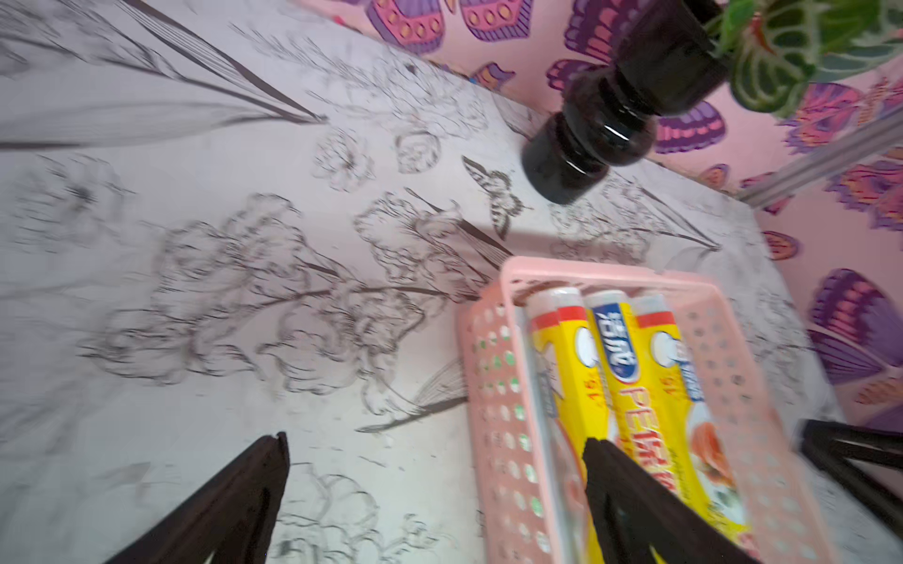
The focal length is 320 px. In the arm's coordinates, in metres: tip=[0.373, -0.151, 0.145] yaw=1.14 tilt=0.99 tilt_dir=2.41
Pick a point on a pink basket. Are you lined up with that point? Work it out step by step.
Pink basket: at (522, 502)
Where the gripper would land if it went straight down: (354, 449)
Offset right in the image ≈ 0.094 m
Offset up in the image ≈ -0.026 m
Image right, in the arm's axes = (cos(yaw), sin(yaw)) = (cos(1.14), sin(1.14)) = (0.418, 0.909)
Image up, in the arm's axes = (-sin(yaw), cos(yaw)) = (-0.909, 0.418)
Move = offset right * image right + offset up * image up = 0.094 * (0.418, 0.909) + (-0.026) * (-0.909, 0.418) = (0.063, 0.075) m
Goal = tip + move = (0.373, -0.151) + (0.063, 0.075) = (0.436, -0.076) m
Length of the move = sqrt(0.063^2 + 0.075^2) = 0.098 m
Lined up (within 0.02 m)? 0.098 >= 0.02, so no
